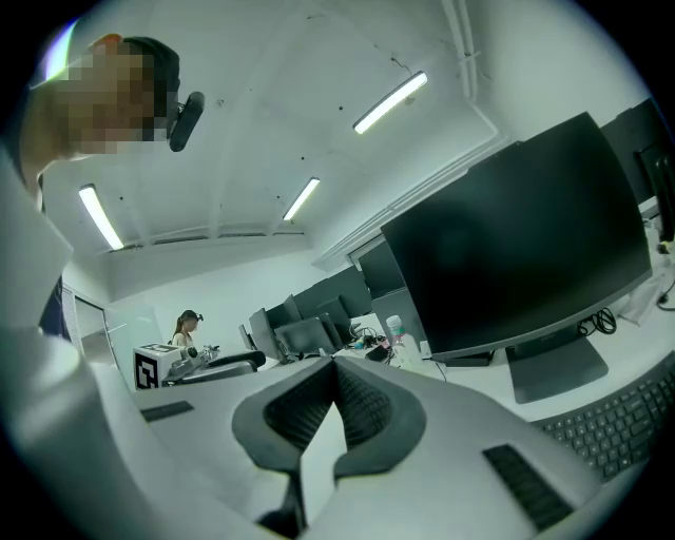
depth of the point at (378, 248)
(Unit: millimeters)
roughly 802 millimeters
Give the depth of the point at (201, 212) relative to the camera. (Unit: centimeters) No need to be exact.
roughly 248 centimeters
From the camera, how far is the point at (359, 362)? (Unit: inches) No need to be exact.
roughly 4 inches
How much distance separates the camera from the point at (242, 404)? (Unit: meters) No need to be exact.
roughly 0.04 meters
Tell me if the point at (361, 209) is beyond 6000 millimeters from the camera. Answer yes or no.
no
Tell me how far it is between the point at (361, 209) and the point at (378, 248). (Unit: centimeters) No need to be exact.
roughly 307 centimeters
